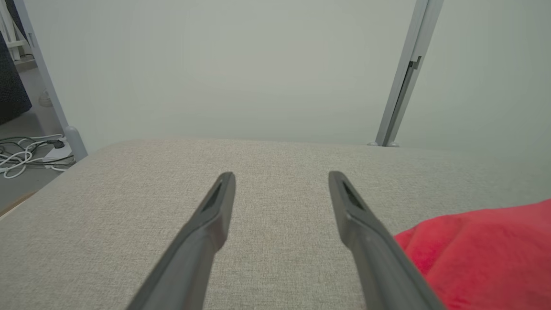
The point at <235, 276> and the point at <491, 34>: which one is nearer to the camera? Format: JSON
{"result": "point at <235, 276>"}
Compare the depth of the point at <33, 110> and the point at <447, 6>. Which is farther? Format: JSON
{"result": "point at <33, 110>"}
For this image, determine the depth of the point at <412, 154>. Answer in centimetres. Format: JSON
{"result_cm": 41.2}
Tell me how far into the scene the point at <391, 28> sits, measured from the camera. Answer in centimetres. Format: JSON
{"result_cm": 58.7}
